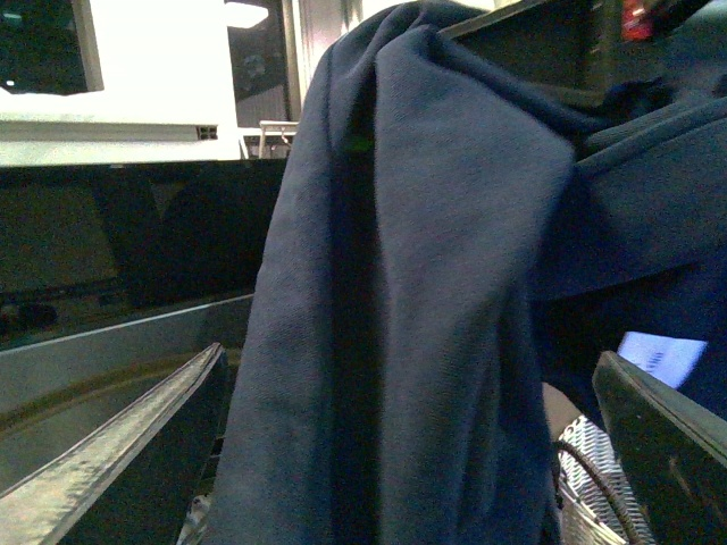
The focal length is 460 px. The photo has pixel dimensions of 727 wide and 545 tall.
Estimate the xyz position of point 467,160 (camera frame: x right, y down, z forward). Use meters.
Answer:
(0.028, -0.032, 0.123)

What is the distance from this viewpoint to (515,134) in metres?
0.12

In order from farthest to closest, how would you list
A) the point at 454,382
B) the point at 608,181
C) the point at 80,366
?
the point at 80,366 > the point at 608,181 > the point at 454,382

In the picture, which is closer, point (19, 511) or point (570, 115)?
point (19, 511)

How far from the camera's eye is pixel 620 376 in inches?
3.55

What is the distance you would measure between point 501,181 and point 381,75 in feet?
0.17

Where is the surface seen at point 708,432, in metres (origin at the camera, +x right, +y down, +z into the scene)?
(0.056, 0.025, 0.072)

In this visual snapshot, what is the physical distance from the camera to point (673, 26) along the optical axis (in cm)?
13.6

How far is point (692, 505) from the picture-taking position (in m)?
0.07

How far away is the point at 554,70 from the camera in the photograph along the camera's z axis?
153mm

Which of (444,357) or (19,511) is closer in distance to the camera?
(19,511)

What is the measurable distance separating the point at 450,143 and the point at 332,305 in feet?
0.20

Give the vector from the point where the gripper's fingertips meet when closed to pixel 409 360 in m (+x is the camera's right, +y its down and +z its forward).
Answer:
(0.002, 0.003, 0.019)

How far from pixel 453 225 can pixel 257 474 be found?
0.309 feet

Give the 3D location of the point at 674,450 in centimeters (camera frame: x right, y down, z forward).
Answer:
(5.3, 2.9, 7.7)

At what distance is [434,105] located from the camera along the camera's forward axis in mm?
131

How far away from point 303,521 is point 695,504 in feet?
0.33

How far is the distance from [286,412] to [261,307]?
36mm

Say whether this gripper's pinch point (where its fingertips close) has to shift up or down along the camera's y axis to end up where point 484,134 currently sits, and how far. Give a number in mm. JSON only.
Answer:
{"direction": "up", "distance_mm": 59}

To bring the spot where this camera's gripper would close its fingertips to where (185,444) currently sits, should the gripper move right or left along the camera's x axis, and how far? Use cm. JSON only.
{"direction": "left", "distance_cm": 4.2}

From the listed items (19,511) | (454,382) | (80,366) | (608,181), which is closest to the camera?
(19,511)

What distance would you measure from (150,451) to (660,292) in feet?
0.51

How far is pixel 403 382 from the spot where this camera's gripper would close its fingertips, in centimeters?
2.3

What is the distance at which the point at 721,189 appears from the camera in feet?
0.39

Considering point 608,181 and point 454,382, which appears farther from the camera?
point 608,181

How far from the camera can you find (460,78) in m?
0.14

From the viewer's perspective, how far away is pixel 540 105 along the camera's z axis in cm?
14.5
